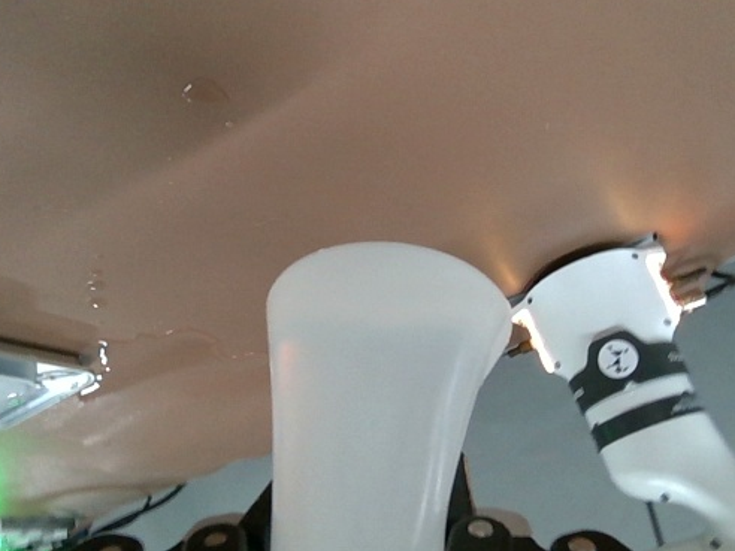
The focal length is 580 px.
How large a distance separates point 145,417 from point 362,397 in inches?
26.46

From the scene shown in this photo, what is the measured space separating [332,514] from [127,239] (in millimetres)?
341

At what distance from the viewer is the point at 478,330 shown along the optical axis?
0.454 ft

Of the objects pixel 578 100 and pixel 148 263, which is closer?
pixel 578 100

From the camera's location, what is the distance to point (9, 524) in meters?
0.980

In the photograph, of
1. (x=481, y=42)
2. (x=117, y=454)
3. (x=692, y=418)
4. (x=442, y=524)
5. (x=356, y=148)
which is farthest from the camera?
(x=117, y=454)

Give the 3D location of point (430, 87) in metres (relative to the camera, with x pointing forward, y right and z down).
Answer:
(0.347, 0.039, -0.114)

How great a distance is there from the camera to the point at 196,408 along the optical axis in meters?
0.744

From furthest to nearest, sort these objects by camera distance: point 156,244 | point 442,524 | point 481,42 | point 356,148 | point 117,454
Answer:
point 117,454 > point 156,244 > point 356,148 > point 481,42 > point 442,524

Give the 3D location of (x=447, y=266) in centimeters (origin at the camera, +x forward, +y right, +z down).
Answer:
(14.1, 2.0, -0.2)

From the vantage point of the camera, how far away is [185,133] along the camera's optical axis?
13.31 inches

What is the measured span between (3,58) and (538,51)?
0.280 metres

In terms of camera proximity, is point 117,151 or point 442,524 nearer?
point 442,524

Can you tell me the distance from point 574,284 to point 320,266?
0.504m

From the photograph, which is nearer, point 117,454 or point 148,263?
point 148,263

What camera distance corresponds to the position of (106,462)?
84.3cm

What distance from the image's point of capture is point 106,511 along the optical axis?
1.116 metres

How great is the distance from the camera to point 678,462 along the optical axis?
19.89 inches

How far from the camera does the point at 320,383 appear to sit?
13.0 centimetres

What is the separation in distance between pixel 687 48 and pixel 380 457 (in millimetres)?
374

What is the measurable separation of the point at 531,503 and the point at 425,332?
133.1 centimetres

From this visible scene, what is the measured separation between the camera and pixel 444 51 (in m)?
0.325

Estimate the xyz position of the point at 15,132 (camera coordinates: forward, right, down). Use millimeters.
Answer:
(311, -182, -74)
